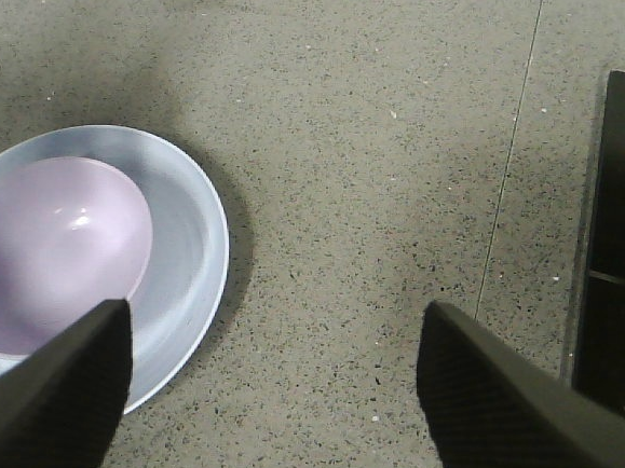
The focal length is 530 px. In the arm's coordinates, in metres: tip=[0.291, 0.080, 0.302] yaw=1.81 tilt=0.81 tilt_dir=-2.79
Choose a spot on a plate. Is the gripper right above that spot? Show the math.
Plate: pixel (175, 303)
Spot straight below the gripper: (315, 413)
Error right in the picture ≈ -0.092 m
Error up in the picture ≈ 0.068 m
Picture right, in the arm's axes = (cos(yaw), sin(yaw)) = (cos(1.81), sin(1.81)) = (-0.237, 0.972)
Picture up, in the arm's axes = (-sin(yaw), cos(yaw)) = (-0.972, -0.237)
Move = error right × picture right + error up × picture up = -0.092 × (-0.237, 0.972) + 0.068 × (-0.972, -0.237) = (-0.044, -0.106) m
Target = tip + move = (0.291, 0.080) + (-0.044, -0.106) = (0.247, -0.026) m
Length of the move = √((-0.044)² + (-0.106)²) = 0.115 m
Lined up (within 0.02 m)? 0.115 ≥ 0.02, so no
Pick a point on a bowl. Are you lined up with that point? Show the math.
Bowl: pixel (53, 242)
Spot straight below the gripper: (315, 413)
Error right in the picture ≈ -0.188 m
Error up in the picture ≈ 0.118 m
Picture right, in the arm's axes = (cos(yaw), sin(yaw)) = (cos(1.81), sin(1.81)) = (-0.237, 0.972)
Picture up, in the arm's axes = (-sin(yaw), cos(yaw)) = (-0.972, -0.237)
Move = error right × picture right + error up × picture up = -0.188 × (-0.237, 0.972) + 0.118 × (-0.972, -0.237) = (-0.070, -0.211) m
Target = tip + move = (0.291, 0.080) + (-0.070, -0.211) = (0.221, -0.131) m
Length of the move = √((-0.070)² + (-0.211)²) = 0.222 m
Lined up (within 0.02 m)? 0.222 ≥ 0.02, so no
